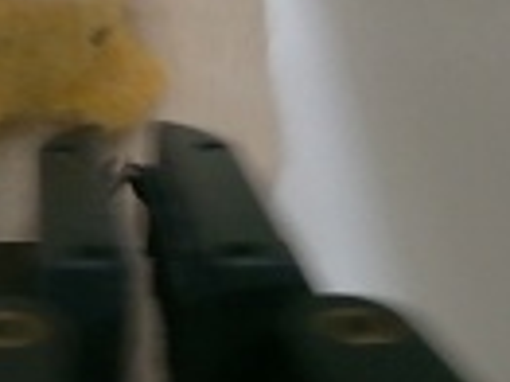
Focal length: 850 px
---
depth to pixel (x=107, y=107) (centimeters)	12.6
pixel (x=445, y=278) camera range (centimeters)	18.4
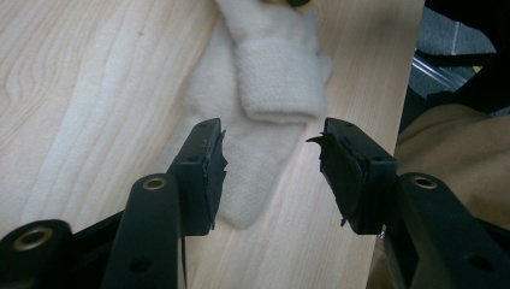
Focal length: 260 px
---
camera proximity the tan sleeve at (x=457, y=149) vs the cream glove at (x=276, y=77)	cream glove
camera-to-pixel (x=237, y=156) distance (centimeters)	18.3
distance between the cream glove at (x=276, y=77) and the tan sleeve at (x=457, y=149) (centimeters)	20.7
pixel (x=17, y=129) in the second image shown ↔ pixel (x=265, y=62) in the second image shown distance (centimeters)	16.2
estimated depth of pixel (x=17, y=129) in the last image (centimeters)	16.2
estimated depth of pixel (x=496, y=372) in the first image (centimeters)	18.6
